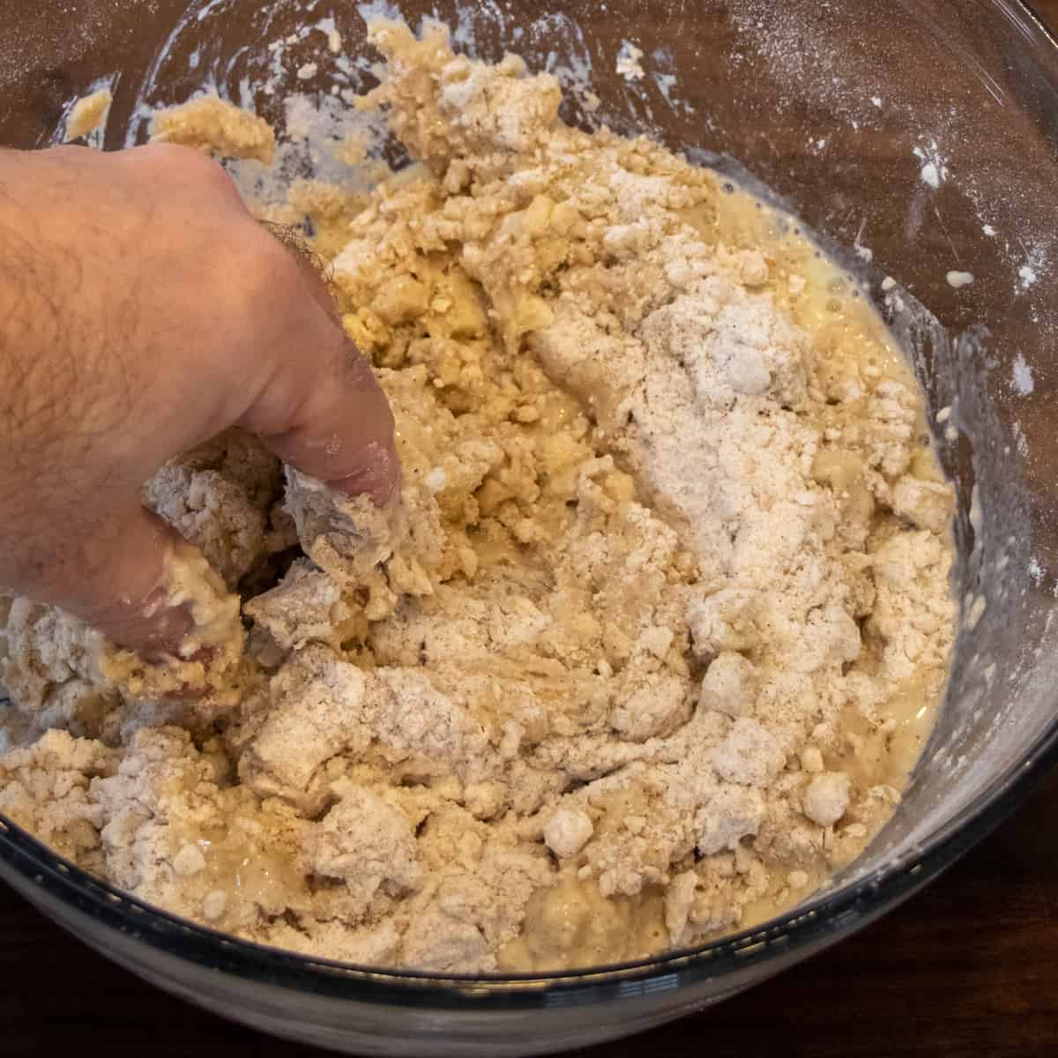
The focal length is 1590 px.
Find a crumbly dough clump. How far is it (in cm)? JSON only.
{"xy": [215, 129], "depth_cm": 40.8}
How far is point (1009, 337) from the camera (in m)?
0.38
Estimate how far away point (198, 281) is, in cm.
27.2
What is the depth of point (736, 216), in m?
0.42
